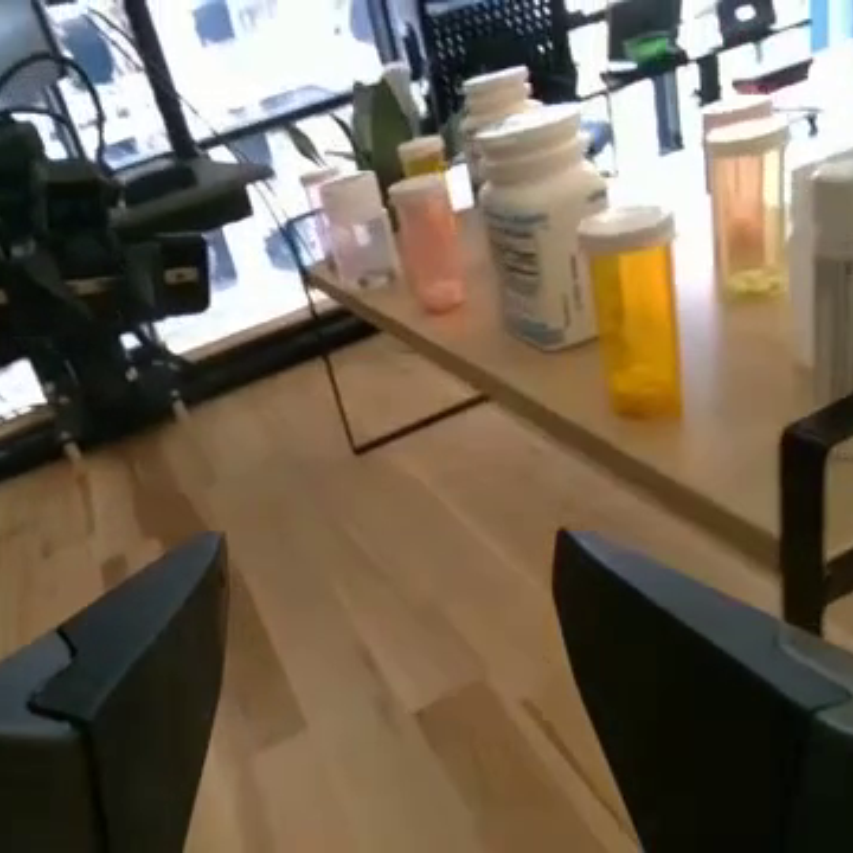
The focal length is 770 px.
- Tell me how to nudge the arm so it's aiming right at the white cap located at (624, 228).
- 71 mm right; 32 mm up.
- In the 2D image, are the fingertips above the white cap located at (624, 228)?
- No.
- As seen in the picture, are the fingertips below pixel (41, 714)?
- No.
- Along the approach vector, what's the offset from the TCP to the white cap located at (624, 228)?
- 125 mm.
